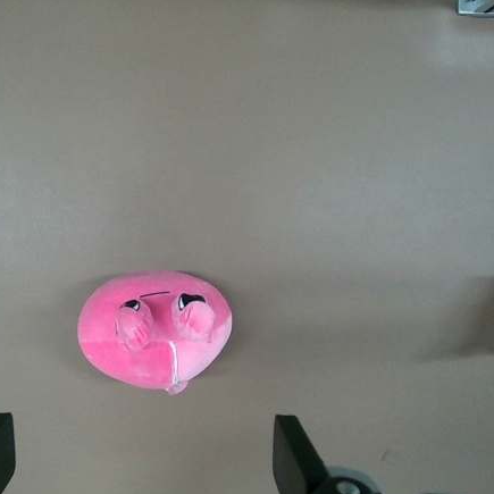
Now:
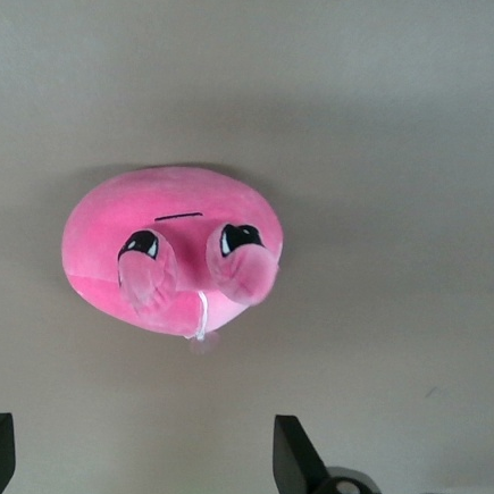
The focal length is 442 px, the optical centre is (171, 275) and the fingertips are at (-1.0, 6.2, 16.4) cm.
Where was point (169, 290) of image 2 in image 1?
[147, 331]
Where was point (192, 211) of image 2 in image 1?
[163, 291]
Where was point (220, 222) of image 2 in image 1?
[180, 293]
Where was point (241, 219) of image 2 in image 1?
[194, 293]
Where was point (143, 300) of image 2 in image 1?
[129, 335]
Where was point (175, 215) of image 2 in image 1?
[152, 293]
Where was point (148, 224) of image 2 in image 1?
[134, 298]
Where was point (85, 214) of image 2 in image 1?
[94, 299]
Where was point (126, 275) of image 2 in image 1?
[119, 321]
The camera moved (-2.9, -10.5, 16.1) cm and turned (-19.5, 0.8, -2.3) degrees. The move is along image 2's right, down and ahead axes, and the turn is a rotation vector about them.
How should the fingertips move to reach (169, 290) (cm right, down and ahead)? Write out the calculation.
In image 1: (147, 331)
Lens distortion: small
Without the rotation = (147, 331) rotated by (19.5, -0.8, 2.3) degrees = (141, 178)
Disparity in y = 178 - 290 = -112 px
Pixels from centre = 178 - 275 = -97 px
Depth = (focal length * move down - pixels from centre * move ahead) / disparity = (442 * (-10.5) - (-97) * 16.1) / (-112) = (-4641 - (-1561.7)) / (-112) = -3079.3 / (-112) = 27.5 cm
Right of the camera = (x - centre x) * depth / focal length = (169 - 171) * 27.5 / 442 = -0.1 cm
Down from the camera = (y - centre y) * depth / focal length = (290 - 275) * 27.5 / 442 = 0.9 cm
Offset = (right, down, depth) - fingertips = (-0.1, 0.9, 27.5) - (-1.0, 6.2, 16.4) = (0.9, -5.3, 11.1) cm
Would closing now pinch that exact spot? no
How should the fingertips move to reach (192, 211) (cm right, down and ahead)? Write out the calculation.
In image 1: (163, 291)
Lens distortion: small
Without the rotation = (163, 291) rotated by (19.5, -0.8, 2.3) degrees = (159, 136)
Disparity in y = 136 - 211 = -75 px
Pixels from centre = 136 - 275 = -139 px
Depth = (focal length * move down - pixels from centre * move ahead) / disparity = (442 * (-10.5) - (-139) * 16.1) / (-75) = (-4641 - (-2237.9)) / (-75) = -2403.1 / (-75) = 32.0 cm
Right of the camera = (x - centre x) * depth / focal length = (192 - 171) * 32.0 / 442 = 1.5 cm
Down from the camera = (y - centre y) * depth / focal length = (211 - 275) * 32.0 / 442 = -4.6 cm
Offset = (right, down, depth) - fingertips = (1.5, -4.6, 32.0) - (-1.0, 6.2, 16.4) = (2.5, -10.8, 15.6) cm
Would closing now pinch that exact spot? no
